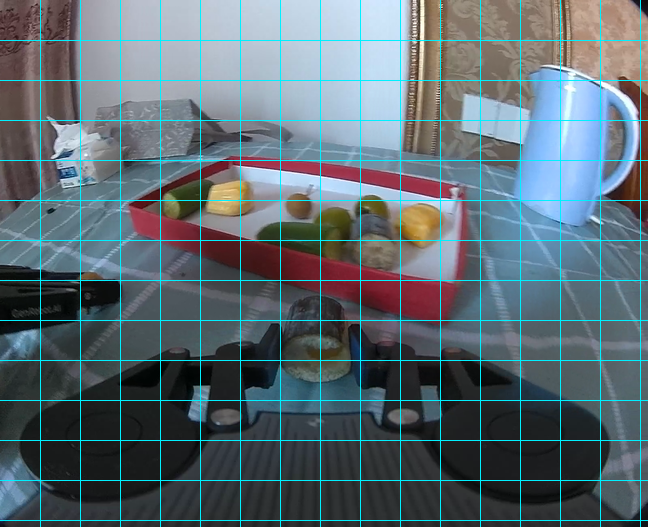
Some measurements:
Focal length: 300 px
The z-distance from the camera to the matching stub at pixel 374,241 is 22.0 centimetres.
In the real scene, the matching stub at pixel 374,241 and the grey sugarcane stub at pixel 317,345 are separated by 11.8 centimetres, point to point.
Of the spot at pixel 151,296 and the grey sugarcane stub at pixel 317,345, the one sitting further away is the spot at pixel 151,296.
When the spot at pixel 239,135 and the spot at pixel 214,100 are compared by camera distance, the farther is the spot at pixel 214,100.
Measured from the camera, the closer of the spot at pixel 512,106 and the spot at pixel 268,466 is the spot at pixel 268,466.
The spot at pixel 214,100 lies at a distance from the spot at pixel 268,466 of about 92.2 centimetres.
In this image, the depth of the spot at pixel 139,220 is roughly 27.0 centimetres.
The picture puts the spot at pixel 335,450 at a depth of 4.8 centimetres.
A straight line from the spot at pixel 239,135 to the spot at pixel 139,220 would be 44.2 centimetres long.
